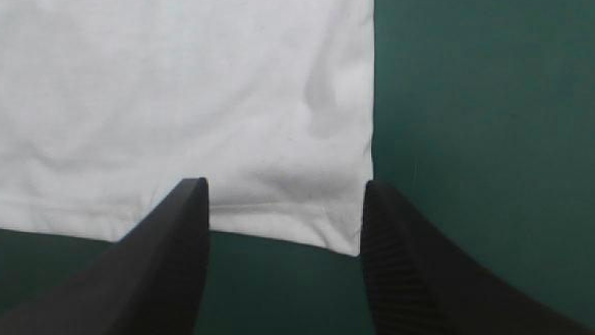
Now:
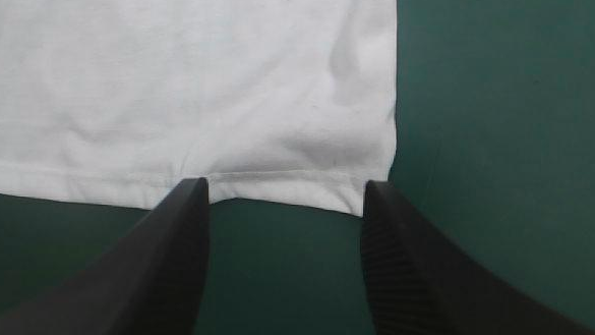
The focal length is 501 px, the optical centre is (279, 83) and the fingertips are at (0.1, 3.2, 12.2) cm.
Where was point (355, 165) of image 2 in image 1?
[331, 199]
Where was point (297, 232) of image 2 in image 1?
[272, 265]
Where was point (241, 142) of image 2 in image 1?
[213, 174]
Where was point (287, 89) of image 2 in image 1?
[261, 119]
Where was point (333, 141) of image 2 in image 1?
[308, 174]
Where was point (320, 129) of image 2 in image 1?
[295, 163]
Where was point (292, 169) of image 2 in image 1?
[267, 202]
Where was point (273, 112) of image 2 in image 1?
[246, 143]
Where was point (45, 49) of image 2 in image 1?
[4, 72]
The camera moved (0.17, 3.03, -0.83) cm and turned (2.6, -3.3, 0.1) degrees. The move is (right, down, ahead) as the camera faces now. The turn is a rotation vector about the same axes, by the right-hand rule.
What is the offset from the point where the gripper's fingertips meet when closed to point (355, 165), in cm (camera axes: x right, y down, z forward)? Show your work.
Same point in image 1: (331, 199)
Lens distortion: small
Without the rotation = (331, 199) rotated by (-2.6, 3.3, -0.1) degrees = (361, 224)
Disparity in y = 224 - 165 = 59 px
Pixels from centre = 224 - 83 = 141 px
Depth = (focal length * move down - pixels from centre * move ahead) / disparity = (501 * 3.03 - 141 * (-0.83)) / 59 = (1518.03 - (-117.03)) / 59 = 1635.06 / 59 = 27.7 cm
Right of the camera = (x - centre x) * depth / focal length = (355 - 279) * 27.7 / 501 = 4.2 cm
Down from the camera = (y - centre y) * depth / focal length = (165 - 83) * 27.7 / 501 = 4.5 cm
From the fingertips = (right, down, depth) - fingertips = (4.2, 4.5, 27.7) - (0.1, 3.2, 12.2) = (4.1, 1.3, 15.5) cm
Between the fingers? no
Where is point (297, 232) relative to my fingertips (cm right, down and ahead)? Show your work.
Same point in image 1: (272, 265)
Lens distortion: small
Without the rotation = (272, 265) rotated by (-2.6, 3.3, -0.1) degrees = (301, 291)
Disparity in y = 291 - 232 = 59 px
Pixels from centre = 291 - 83 = 208 px
Depth = (focal length * move down - pixels from centre * move ahead) / disparity = (501 * 3.03 - 208 * (-0.83)) / 59 = (1518.03 - (-172.64)) / 59 = 1690.67 / 59 = 28.7 cm
Right of the camera = (x - centre x) * depth / focal length = (297 - 279) * 28.7 / 501 = 1.0 cm
Down from the camera = (y - centre y) * depth / focal length = (232 - 83) * 28.7 / 501 = 8.5 cm
From the fingertips = (right, down, depth) - fingertips = (1.0, 8.5, 28.7) - (0.1, 3.2, 12.2) = (0.9, 5.3, 16.5) cm
Between the fingers? no
